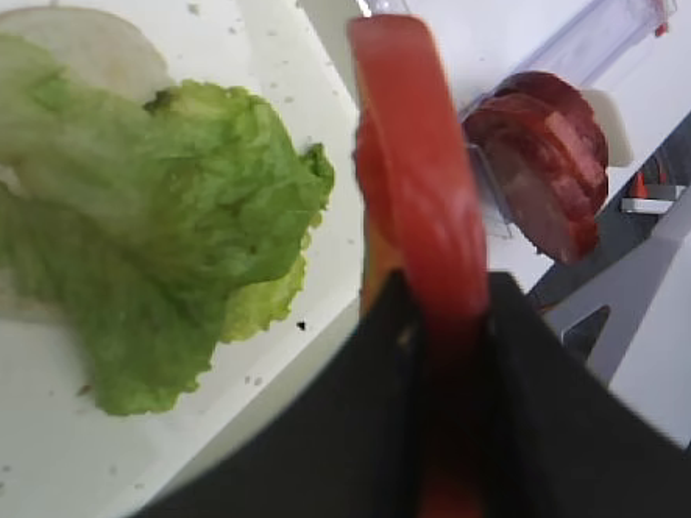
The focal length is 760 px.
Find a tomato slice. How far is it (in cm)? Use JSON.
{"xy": [411, 158], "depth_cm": 10.5}
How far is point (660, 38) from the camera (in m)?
0.423
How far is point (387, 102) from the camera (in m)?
0.111
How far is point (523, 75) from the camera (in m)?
0.313
